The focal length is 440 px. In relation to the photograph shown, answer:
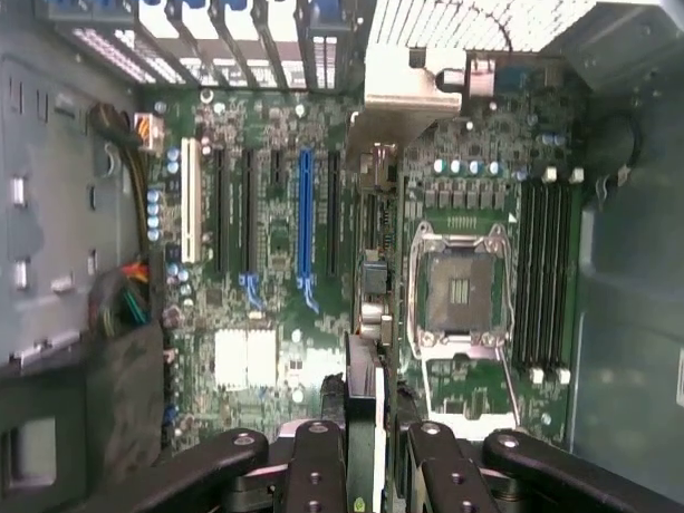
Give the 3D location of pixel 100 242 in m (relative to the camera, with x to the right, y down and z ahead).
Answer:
(-0.149, -0.009, 0.271)

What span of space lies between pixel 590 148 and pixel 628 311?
0.396ft

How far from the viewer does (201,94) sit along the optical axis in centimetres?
31.2

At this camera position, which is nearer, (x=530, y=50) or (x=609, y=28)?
(x=609, y=28)

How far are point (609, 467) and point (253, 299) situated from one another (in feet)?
0.871

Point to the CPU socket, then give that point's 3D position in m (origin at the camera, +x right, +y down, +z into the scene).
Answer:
(463,280), at (0.091, 0.018, 0.328)

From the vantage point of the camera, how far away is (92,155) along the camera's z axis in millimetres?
259

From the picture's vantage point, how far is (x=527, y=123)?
321 mm

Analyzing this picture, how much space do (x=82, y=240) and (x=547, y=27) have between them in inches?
11.41

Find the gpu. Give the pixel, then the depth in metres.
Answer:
[365, 380], 0.136 metres

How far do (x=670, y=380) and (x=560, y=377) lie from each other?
88mm

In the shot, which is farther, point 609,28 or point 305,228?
point 305,228

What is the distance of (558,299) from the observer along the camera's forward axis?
32.9 centimetres

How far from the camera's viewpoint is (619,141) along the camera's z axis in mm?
285

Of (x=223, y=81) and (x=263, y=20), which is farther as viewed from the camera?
(x=223, y=81)

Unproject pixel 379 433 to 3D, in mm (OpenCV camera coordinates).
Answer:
(11, 51, 127)

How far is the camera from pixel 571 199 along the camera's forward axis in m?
0.323

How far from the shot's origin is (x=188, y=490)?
8.2cm

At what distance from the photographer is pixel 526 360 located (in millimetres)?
331
